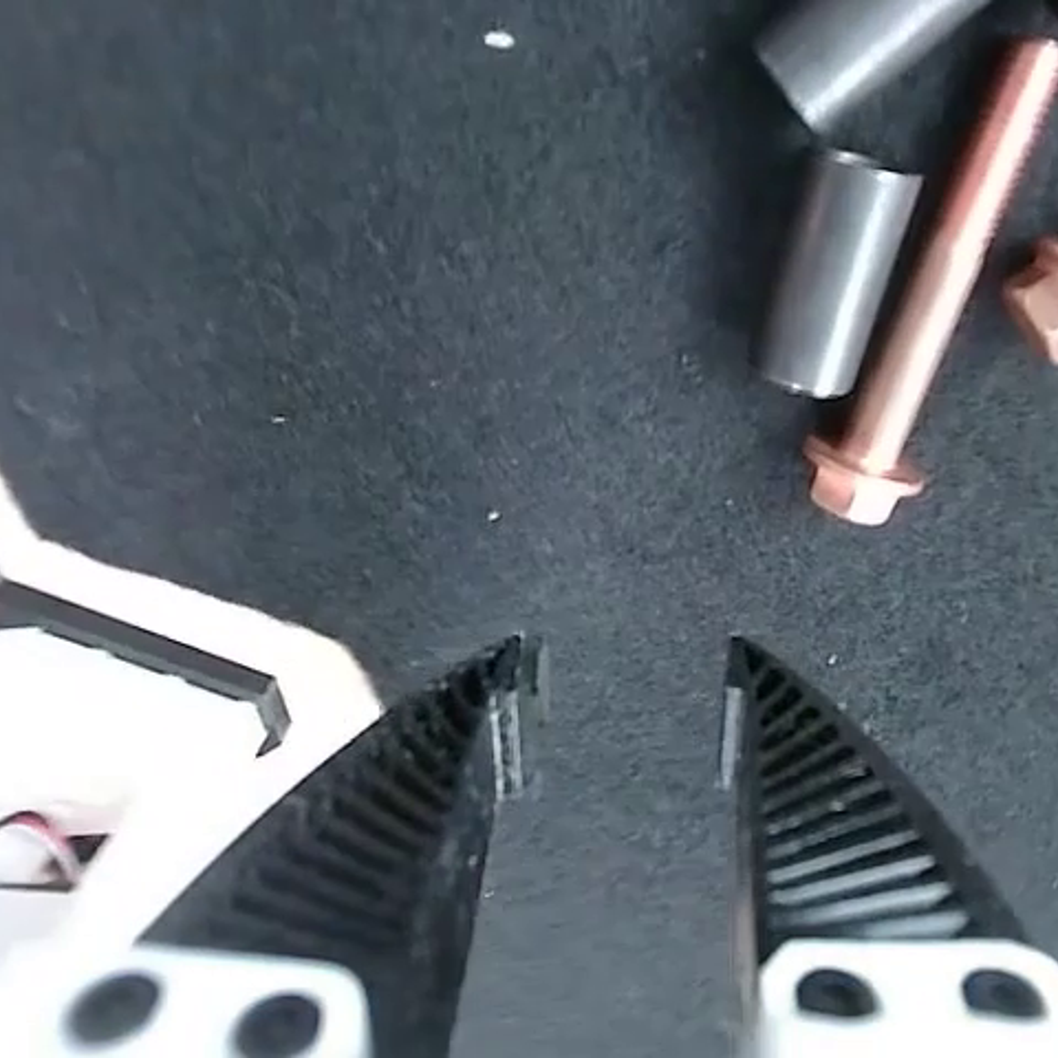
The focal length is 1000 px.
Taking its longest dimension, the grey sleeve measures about 4.0cm.
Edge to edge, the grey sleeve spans 1.8cm.
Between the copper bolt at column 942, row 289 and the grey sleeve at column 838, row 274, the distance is 2.0cm.
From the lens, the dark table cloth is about 18.0cm away.
